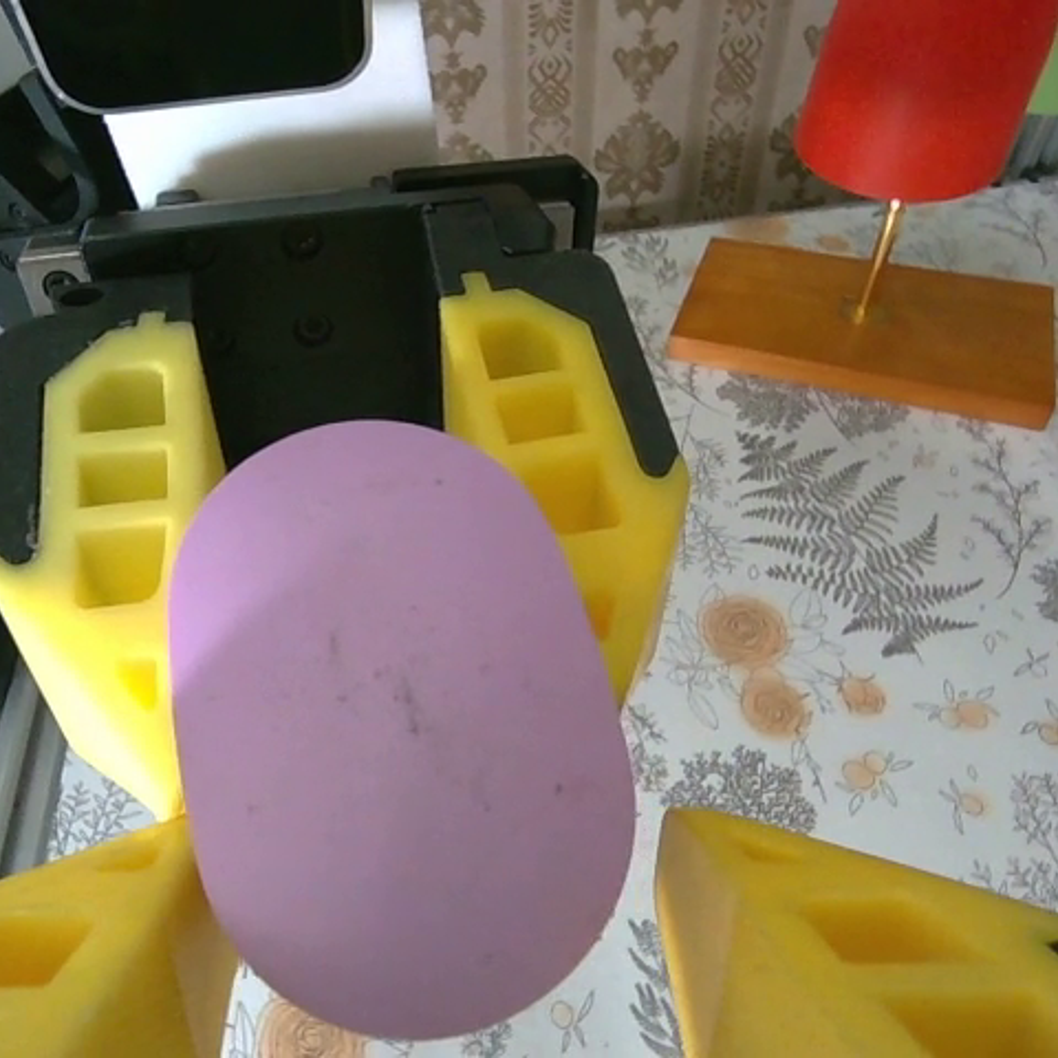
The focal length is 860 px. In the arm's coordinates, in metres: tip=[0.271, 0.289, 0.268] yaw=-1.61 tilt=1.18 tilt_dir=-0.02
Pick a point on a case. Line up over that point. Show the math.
Case: at (400, 730)
Going straight down, the gripper lands at: (449, 856)
Error right in the image: about -0.002 m
Error up in the image: about 0.000 m
Image right, in the arm's axes = (cos(yaw), sin(yaw)) = (cos(-1.61), sin(-1.61)) = (-0.039, -0.999)
Image up, in the arm's axes = (-sin(yaw), cos(yaw)) = (0.999, -0.039)
Move = error right * image right + error up * image up = -0.002 * (-0.039, -0.999) + 0.000 * (0.999, -0.039) = (0.000, 0.002) m
Target = tip + move = (0.271, 0.289) + (0.000, 0.002) = (0.271, 0.291) m
Distance to move = sqrt(0.000^2 + 0.002^2) = 0.002 m
Lined up to begin with (within 0.02 m)? 0.002 < 0.02, so yes
